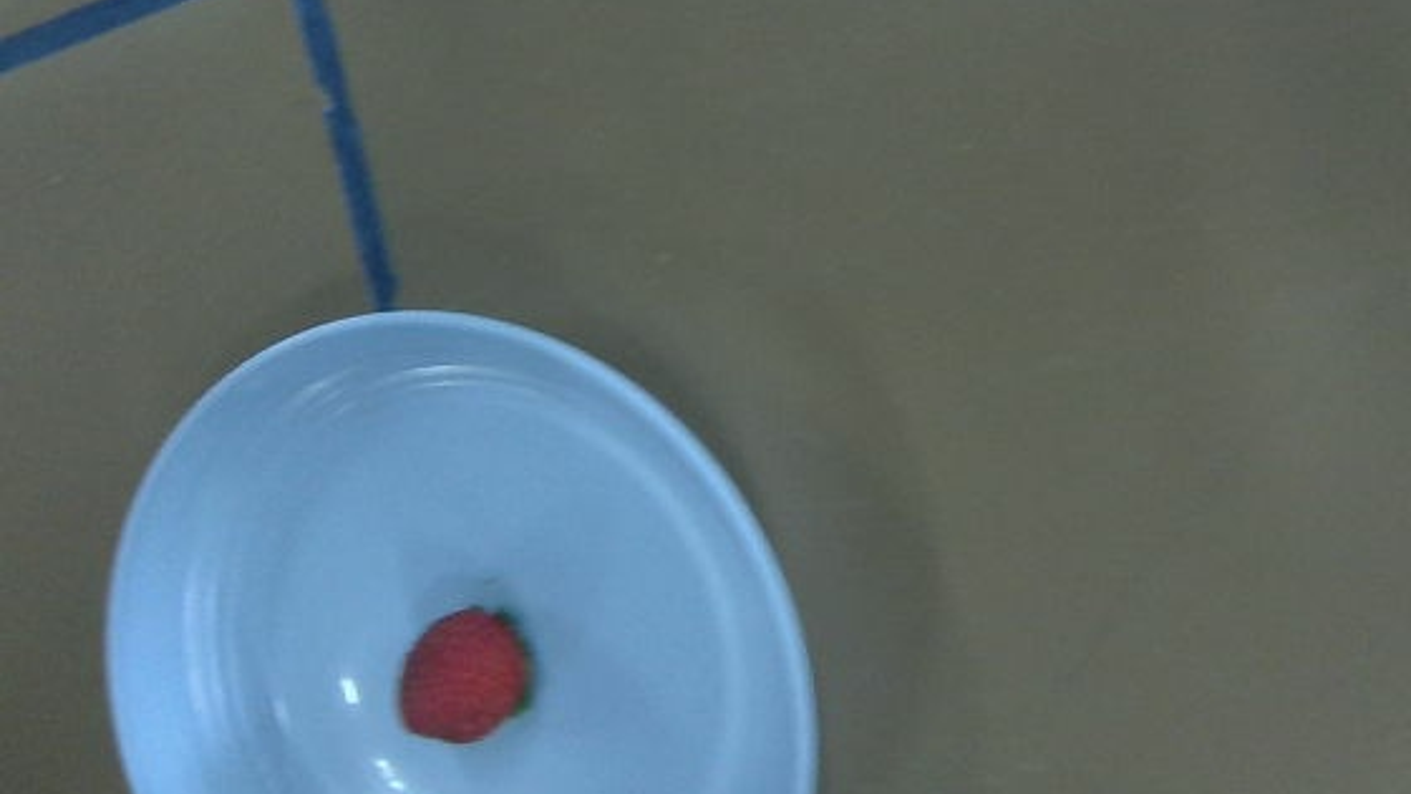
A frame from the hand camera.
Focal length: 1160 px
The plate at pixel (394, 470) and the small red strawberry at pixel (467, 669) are 0.057 metres apart.
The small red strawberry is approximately 0.031 metres in width.
